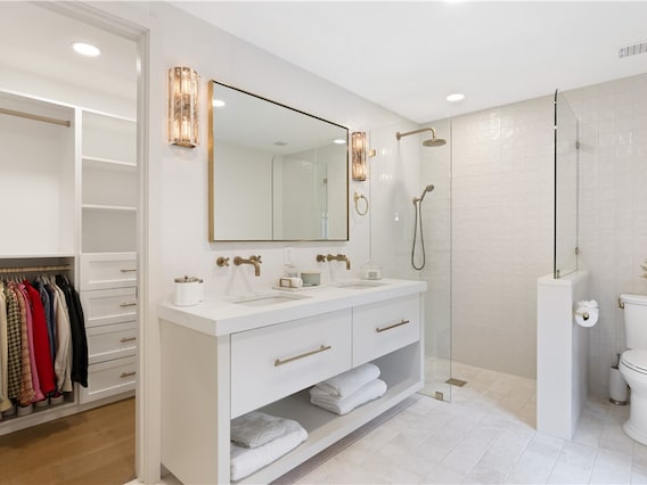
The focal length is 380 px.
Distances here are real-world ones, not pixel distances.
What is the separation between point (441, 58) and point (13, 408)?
3.59m

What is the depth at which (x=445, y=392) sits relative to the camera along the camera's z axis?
2833 mm

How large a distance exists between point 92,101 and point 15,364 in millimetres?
1943

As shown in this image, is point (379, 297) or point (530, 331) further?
point (530, 331)

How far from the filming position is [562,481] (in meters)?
1.86

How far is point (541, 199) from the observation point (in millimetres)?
3164

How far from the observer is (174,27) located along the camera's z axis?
1970mm

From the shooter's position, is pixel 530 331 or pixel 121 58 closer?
pixel 121 58

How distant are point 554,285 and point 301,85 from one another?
82.5 inches

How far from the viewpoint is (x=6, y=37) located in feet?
7.33

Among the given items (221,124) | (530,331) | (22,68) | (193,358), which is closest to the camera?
(193,358)

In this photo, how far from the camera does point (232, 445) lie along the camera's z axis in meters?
1.86

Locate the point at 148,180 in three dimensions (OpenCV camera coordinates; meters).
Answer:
(-0.85, -0.30, 1.86)

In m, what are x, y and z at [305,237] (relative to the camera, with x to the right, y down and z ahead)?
(-0.12, -0.04, 2.69)

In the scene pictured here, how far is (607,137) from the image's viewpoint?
288cm

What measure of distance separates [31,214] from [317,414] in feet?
8.09

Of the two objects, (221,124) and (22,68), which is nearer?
(221,124)

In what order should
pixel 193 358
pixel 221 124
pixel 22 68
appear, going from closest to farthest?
1. pixel 193 358
2. pixel 221 124
3. pixel 22 68

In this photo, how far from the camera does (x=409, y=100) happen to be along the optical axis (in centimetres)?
326

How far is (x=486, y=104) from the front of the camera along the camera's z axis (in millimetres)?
3328

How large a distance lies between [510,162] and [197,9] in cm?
270

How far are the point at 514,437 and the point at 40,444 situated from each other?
281 cm

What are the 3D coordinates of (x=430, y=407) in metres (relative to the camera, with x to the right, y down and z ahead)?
(0.76, 1.17, 2.71)
